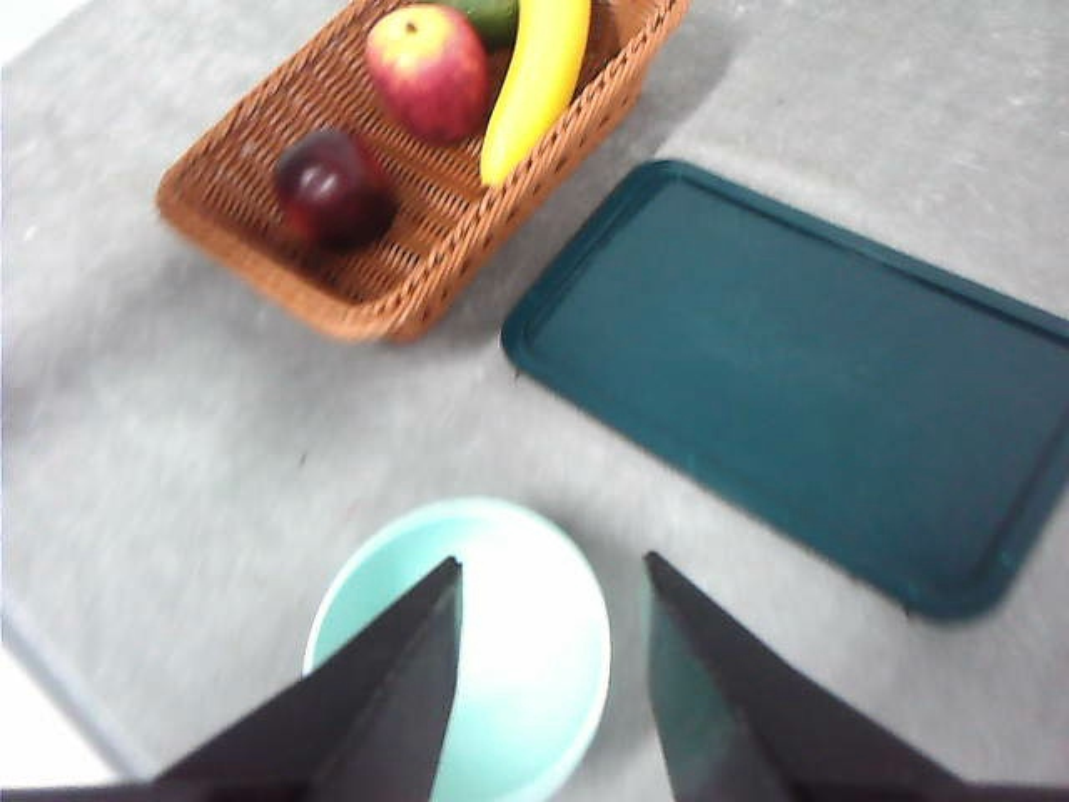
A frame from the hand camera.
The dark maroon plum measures 0.062 m across.
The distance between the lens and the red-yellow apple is 0.427 m.
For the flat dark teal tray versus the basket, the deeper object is the basket.
